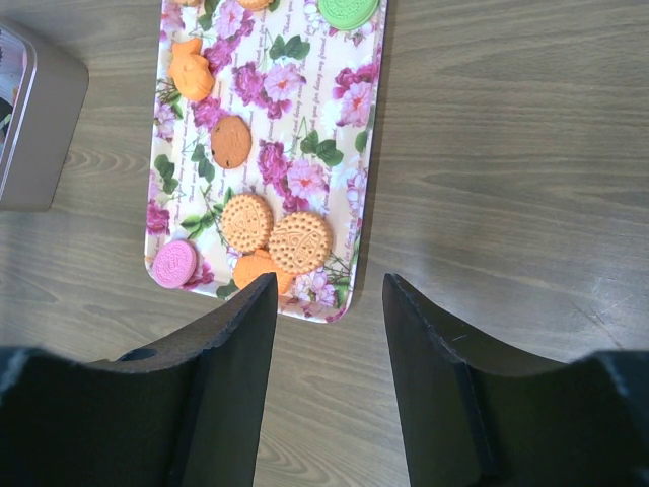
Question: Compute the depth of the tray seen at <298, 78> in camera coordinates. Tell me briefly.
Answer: 12 in or so.

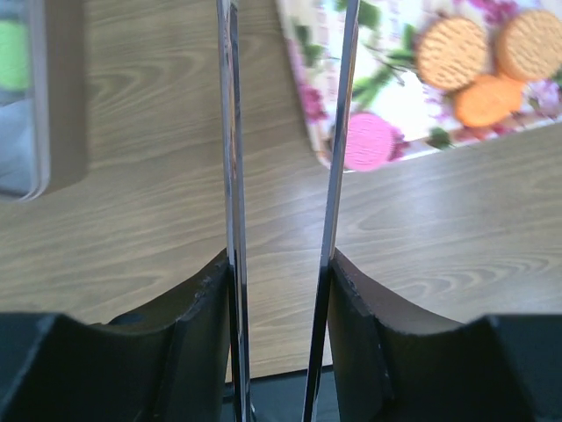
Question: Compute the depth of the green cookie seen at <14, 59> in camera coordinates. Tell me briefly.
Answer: 9 in or so.

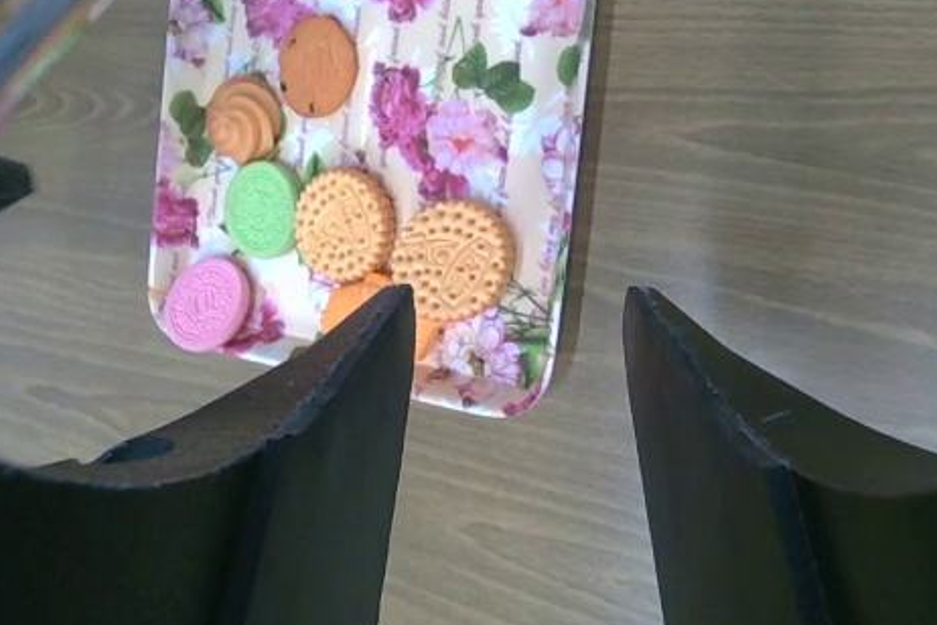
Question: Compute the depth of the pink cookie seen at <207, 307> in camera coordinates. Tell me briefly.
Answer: 14 in or so.

